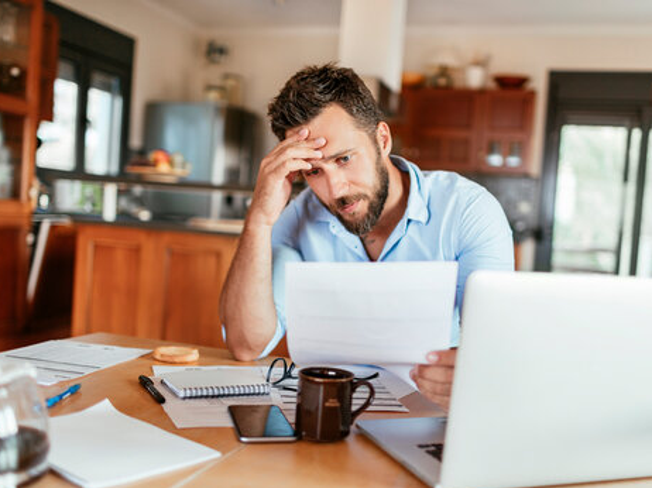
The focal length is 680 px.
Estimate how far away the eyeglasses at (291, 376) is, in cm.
125.5
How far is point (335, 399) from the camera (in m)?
0.93
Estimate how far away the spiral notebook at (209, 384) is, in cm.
114.6
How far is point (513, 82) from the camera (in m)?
5.89
